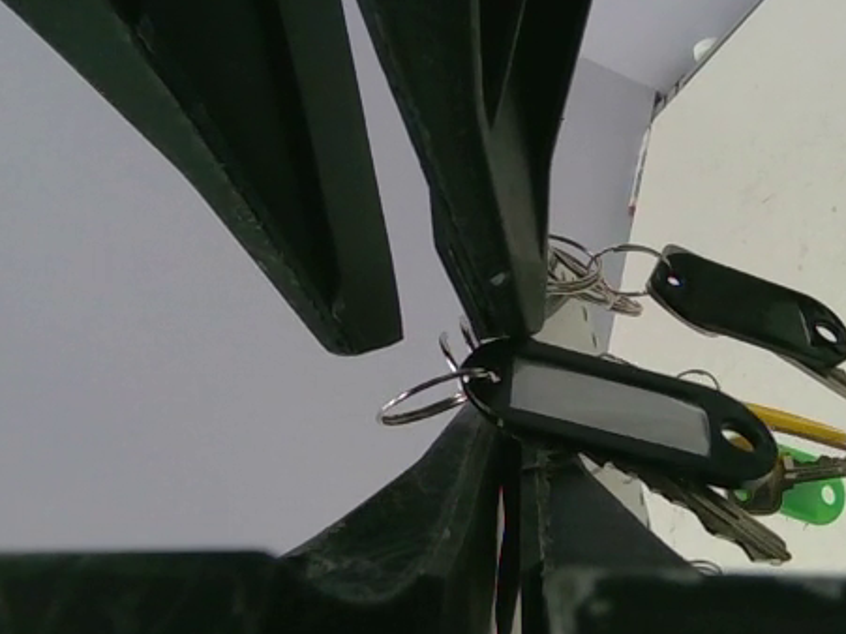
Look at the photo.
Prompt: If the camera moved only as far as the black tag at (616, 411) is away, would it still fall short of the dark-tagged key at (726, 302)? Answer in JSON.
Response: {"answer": "yes"}

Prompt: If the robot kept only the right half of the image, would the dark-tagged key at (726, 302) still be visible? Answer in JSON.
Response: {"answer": "yes"}

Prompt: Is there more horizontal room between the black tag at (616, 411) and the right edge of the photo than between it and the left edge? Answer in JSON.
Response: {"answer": "no"}

